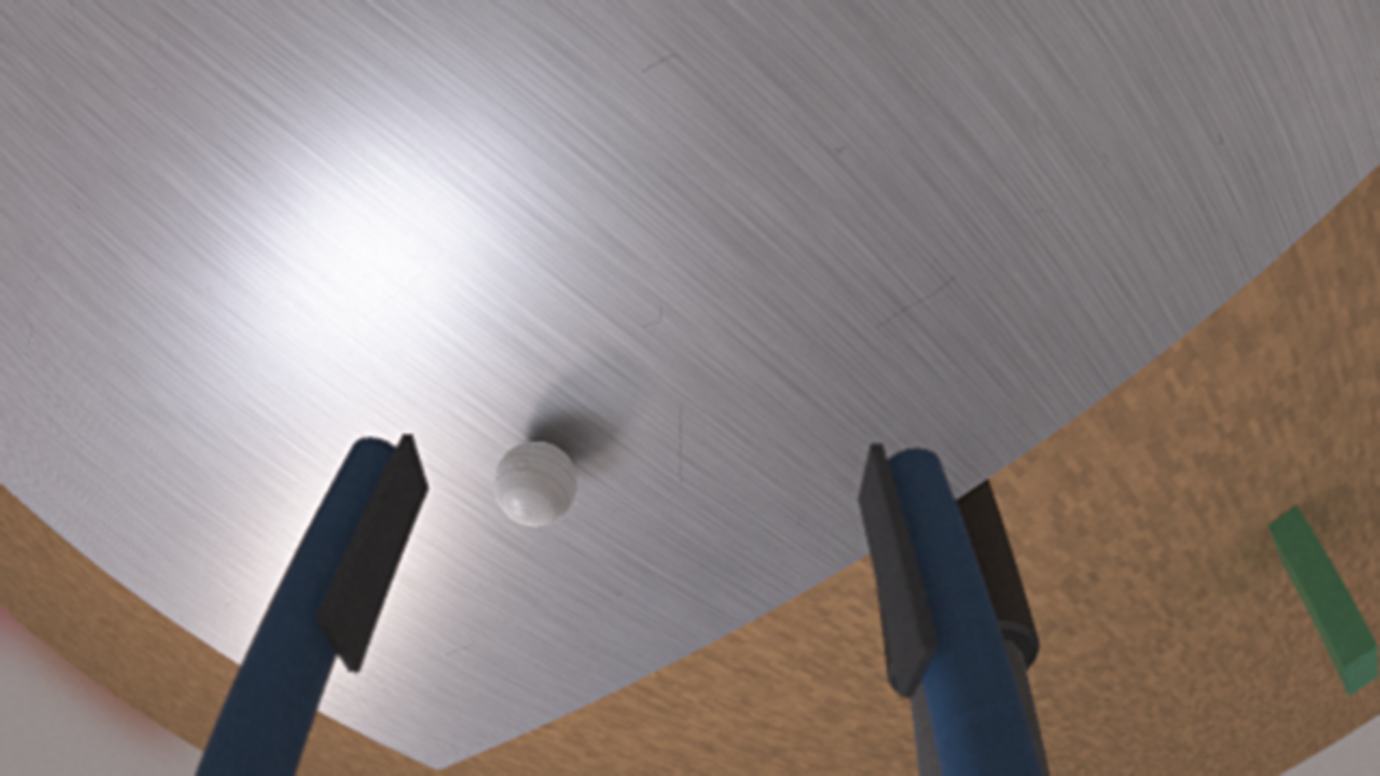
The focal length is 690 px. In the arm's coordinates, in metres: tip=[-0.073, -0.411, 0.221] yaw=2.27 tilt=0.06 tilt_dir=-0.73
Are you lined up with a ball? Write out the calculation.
Ball: pixel (535, 483)
Where the gripper would land: (691, 202)
Gap right in the picture ≈ -0.058 m
Gap up in the picture ≈ -0.104 m
Picture right, in the arm's axes = (cos(yaw), sin(yaw)) = (cos(2.27), sin(2.27)) = (-0.644, 0.765)
Picture up, in the arm's axes = (-sin(yaw), cos(yaw)) = (-0.765, -0.644)
Move = gap right * picture right + gap up * picture up = -0.058 * (-0.644, 0.765) + (-0.104) * (-0.765, -0.644) = (0.117, 0.023) m
Target = tip + move = (-0.073, -0.411) + (0.117, 0.023) = (0.044, -0.388) m
Length of the move = sqrt(0.117^2 + 0.023^2) = 0.119 m
Lined up (within 0.02 m)? 0.119 >= 0.02, so no
